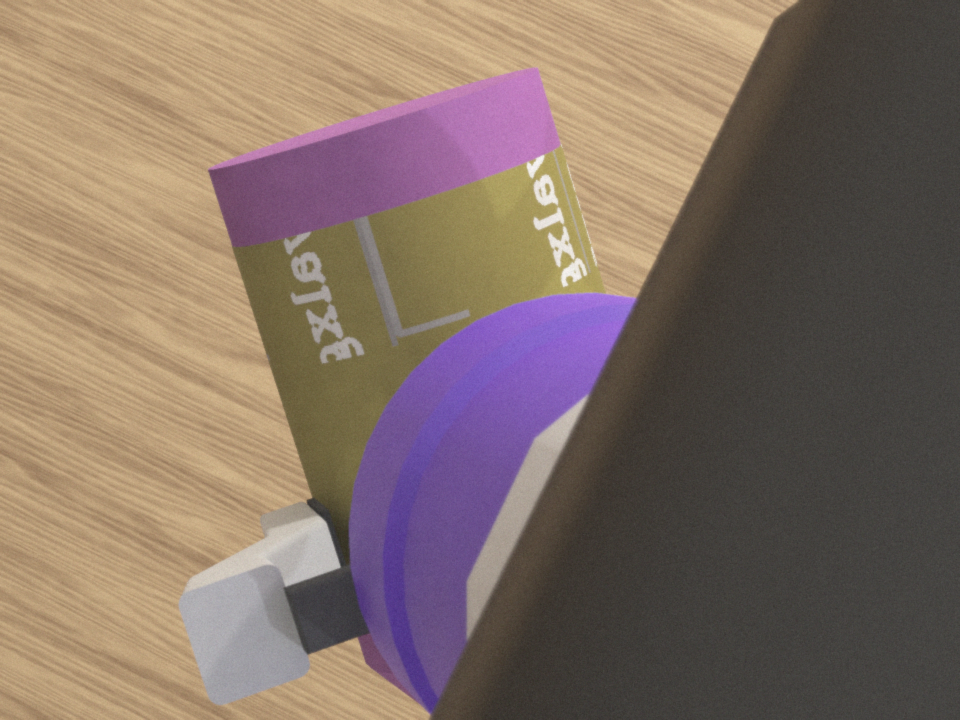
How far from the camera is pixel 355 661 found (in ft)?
4.263

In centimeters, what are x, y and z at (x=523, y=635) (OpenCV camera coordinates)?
(0.4, 2.5, 23.0)

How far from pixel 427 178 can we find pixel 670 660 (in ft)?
0.820

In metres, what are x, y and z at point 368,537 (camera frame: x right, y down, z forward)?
(-0.017, 0.027, 0.395)

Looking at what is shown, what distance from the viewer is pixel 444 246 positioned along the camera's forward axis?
45.7 centimetres

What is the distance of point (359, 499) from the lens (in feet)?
1.332

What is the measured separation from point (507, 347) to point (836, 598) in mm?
178

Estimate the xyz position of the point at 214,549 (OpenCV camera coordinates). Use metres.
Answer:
(-0.135, 0.096, 1.312)

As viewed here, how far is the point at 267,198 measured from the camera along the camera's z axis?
46.3cm

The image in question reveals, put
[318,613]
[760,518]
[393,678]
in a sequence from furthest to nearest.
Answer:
1. [393,678]
2. [318,613]
3. [760,518]

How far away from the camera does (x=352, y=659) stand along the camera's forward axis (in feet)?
4.264

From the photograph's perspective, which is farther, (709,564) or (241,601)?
(241,601)

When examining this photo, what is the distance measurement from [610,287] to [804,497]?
112.9 cm

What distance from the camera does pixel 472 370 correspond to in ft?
1.255

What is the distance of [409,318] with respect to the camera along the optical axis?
45.9 centimetres

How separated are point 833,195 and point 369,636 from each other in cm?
27.0

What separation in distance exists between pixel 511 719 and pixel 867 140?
0.196 ft

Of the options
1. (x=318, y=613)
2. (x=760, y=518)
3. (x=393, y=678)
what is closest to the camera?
(x=760, y=518)

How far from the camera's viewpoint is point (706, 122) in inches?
53.48

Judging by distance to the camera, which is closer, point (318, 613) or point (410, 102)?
point (318, 613)

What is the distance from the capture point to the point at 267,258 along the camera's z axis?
468mm

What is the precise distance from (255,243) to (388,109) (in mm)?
51

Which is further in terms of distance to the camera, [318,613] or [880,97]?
[318,613]
